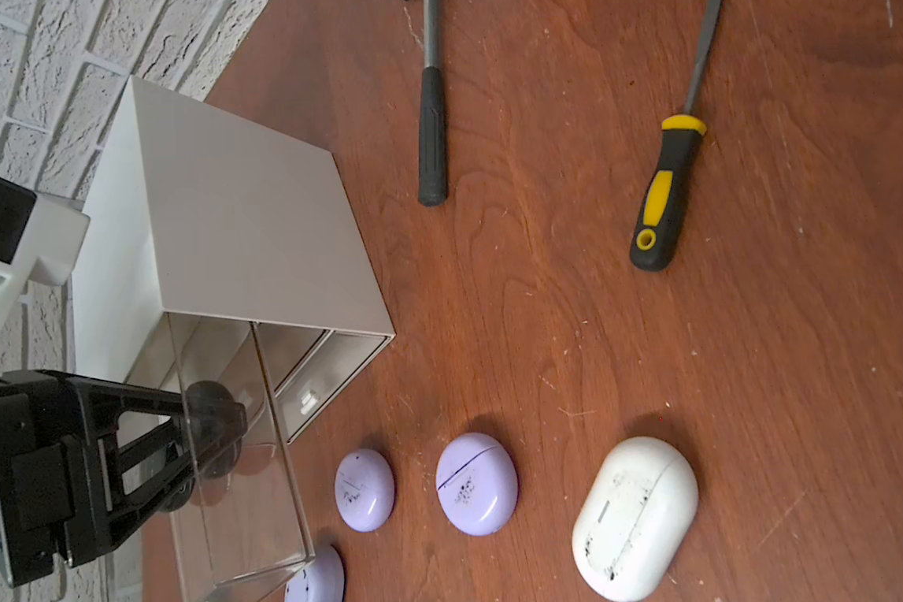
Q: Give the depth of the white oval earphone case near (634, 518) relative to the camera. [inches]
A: 8.3
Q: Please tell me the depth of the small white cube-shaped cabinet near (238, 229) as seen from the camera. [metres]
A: 0.321
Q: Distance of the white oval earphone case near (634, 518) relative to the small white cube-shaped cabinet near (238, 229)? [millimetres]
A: 264
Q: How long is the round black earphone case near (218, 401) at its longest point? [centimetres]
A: 4.8
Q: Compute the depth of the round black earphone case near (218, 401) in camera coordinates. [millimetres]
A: 270
